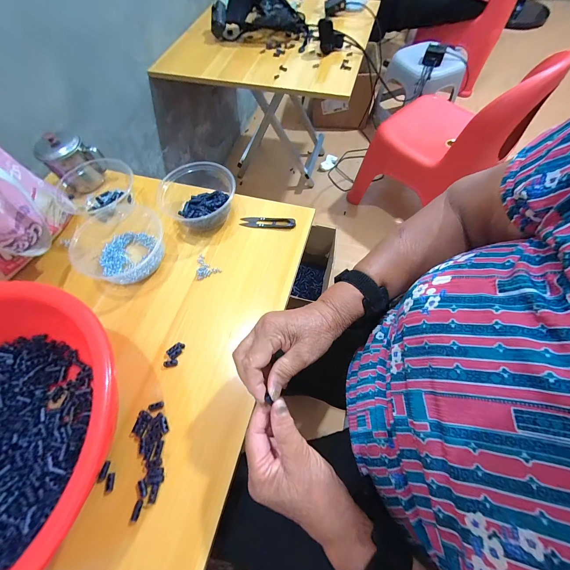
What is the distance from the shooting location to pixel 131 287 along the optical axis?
17.48 inches

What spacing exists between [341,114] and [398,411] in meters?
1.452

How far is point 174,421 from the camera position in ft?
1.145

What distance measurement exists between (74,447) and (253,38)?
1103mm

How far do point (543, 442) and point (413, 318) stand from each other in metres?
0.107

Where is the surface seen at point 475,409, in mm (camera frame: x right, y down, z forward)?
(127, 83, 174)

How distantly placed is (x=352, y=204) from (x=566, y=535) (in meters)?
1.149

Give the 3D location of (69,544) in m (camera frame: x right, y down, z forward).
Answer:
(-0.237, 0.285, 0.288)

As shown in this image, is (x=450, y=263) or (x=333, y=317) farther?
(x=333, y=317)

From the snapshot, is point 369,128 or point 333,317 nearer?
point 333,317

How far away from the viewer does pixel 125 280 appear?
437 millimetres

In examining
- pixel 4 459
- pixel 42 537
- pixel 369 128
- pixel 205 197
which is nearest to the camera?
pixel 42 537

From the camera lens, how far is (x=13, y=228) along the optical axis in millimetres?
389

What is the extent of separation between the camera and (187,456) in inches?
12.98

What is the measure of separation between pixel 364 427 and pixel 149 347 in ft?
1.040

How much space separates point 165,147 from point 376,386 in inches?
40.16

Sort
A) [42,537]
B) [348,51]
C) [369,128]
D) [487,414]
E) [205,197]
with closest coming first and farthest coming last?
[487,414]
[42,537]
[205,197]
[348,51]
[369,128]

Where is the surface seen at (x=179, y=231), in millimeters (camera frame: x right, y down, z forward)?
(-197, -100, 487)

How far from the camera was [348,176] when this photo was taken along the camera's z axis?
4.064 ft

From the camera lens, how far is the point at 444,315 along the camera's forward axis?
0.204 meters

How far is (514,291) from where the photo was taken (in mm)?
175

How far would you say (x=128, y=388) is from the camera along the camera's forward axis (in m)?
0.367

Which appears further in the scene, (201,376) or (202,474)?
(201,376)
